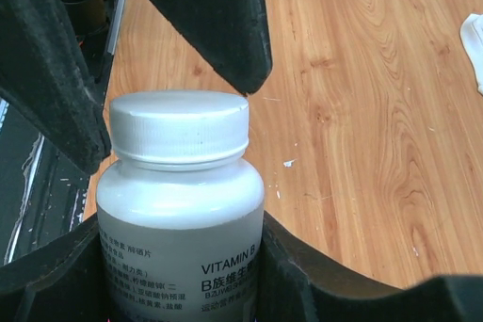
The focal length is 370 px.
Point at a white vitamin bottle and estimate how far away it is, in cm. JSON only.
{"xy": [180, 272], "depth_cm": 9.3}
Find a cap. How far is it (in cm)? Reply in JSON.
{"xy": [178, 126], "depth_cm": 8.7}
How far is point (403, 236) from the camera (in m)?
0.388
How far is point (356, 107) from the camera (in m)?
0.466
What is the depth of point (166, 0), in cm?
12.7
